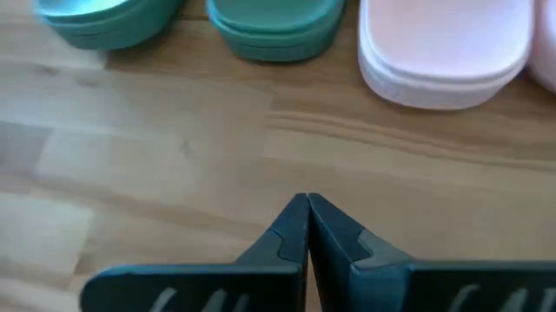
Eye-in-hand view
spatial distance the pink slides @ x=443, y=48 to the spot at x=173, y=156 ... 6.0 inches.
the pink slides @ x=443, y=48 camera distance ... 5.2 inches.
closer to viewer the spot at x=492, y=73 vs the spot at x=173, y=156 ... The spot at x=492, y=73.
